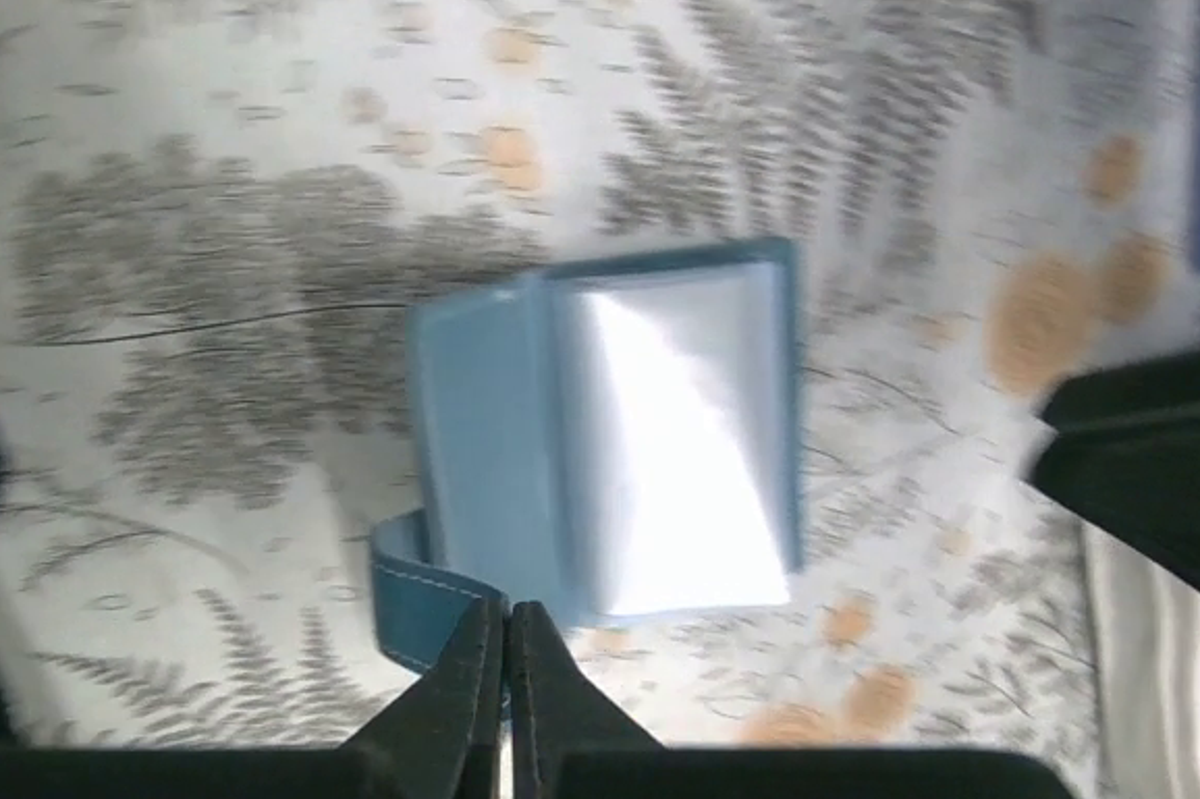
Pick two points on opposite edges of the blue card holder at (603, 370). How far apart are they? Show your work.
True span: about 10.2 cm
Edge pixels: (563, 266), (608, 624)
Span in pixels = sqrt((608 - 563)^2 + (624 - 266)^2) = 361 px
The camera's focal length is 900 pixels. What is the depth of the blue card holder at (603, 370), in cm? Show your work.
Depth = focal length * true span / span in pixels = 900 * 10.2 / 361 = 25.4 cm
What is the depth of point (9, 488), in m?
0.212
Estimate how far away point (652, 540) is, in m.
0.253
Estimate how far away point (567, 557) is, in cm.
25.6
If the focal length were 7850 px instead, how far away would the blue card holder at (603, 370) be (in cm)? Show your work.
Depth = focal length * true span / span in pixels = 7850 * 10.2 / 361 = 221.8 cm
